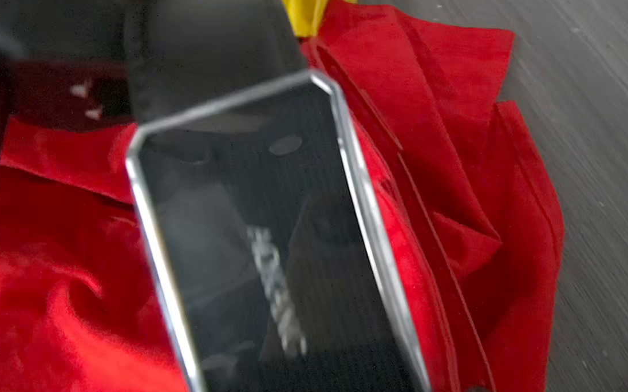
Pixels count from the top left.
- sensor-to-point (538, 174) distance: 0.239 m
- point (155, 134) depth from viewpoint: 0.075 m
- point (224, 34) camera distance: 0.083 m
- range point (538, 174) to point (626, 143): 0.074 m
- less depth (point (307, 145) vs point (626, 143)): Point (307, 145)
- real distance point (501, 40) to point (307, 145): 0.276 m
